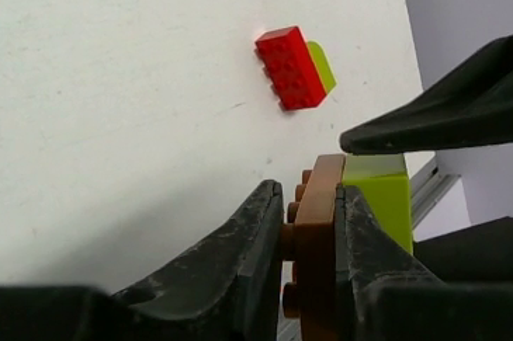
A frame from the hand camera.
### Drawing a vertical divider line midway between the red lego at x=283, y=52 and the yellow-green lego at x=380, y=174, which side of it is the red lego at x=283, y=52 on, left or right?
Left

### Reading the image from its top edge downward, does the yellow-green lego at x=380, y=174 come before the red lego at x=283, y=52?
No

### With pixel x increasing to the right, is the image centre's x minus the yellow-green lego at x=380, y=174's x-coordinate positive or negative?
Negative

